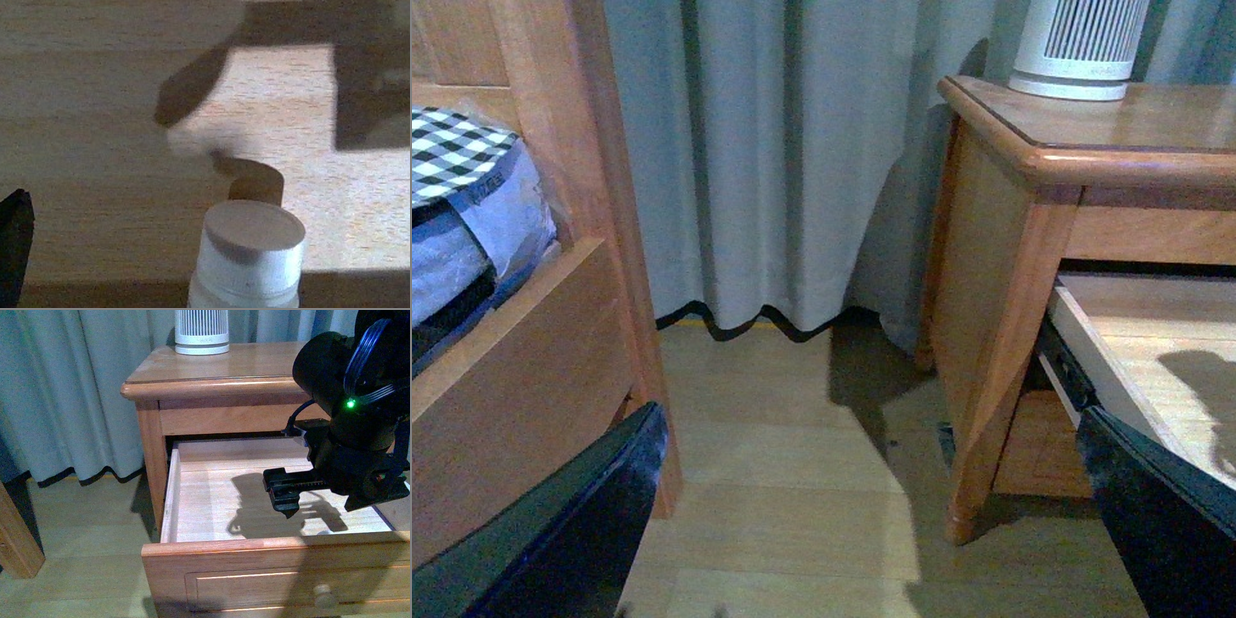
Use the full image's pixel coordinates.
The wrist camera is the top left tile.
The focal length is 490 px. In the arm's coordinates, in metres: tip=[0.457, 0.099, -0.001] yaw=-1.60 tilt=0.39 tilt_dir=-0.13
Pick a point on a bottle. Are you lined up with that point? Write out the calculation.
Bottle: pixel (246, 291)
Spot straight below the gripper: (210, 166)
Offset right in the image ≈ 0.008 m
Offset up in the image ≈ -0.025 m
Image right, in the arm's axes = (cos(yaw), sin(yaw)) = (cos(-1.60), sin(-1.60)) = (-0.029, -1.000)
Image up, in the arm's axes = (-sin(yaw), cos(yaw)) = (1.000, -0.029)
Move = offset right × image right + offset up × image up = 0.008 × (-0.029, -1.000) + (-0.025) × (1.000, -0.029) = (-0.025, -0.007) m
Target = tip + move = (0.457, 0.099) + (-0.025, -0.007) = (0.432, 0.092) m
Distance to move = √((-0.025)² + (-0.007)²) = 0.026 m
Lined up (within 0.02 m)? 0.026 ≥ 0.02, so no
